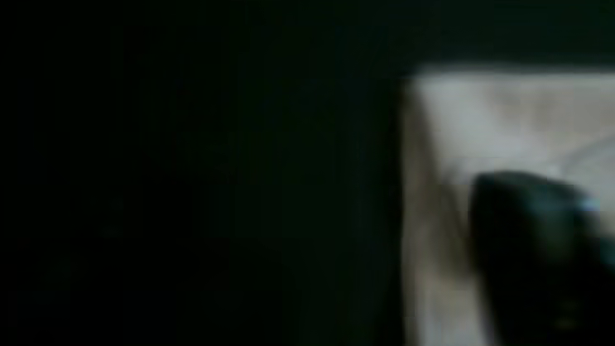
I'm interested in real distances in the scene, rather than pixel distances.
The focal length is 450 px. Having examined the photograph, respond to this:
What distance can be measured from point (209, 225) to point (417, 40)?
0.14 meters

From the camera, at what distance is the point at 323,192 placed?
222mm

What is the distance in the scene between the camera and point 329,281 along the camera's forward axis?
0.21m

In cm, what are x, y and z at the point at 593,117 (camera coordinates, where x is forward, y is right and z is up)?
(24.2, 15.9, 3.1)

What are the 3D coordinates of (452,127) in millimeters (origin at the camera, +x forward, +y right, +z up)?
(232, 76, 24)

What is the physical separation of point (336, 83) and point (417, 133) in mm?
49

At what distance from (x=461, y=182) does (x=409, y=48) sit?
3.00 inches

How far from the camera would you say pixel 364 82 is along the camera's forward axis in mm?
237

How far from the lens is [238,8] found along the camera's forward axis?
24.0cm

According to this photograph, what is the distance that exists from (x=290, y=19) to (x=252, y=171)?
8.2 cm

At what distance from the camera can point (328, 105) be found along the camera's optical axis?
23.3 centimetres

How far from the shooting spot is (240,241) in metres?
0.21

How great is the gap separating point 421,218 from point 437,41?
0.315ft

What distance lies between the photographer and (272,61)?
236mm

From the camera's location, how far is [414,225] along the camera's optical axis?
22.1 cm

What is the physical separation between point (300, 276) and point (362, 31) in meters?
0.13

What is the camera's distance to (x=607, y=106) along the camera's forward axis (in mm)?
244

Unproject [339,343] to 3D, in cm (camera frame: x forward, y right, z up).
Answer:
(20.7, 1.6, -8.1)
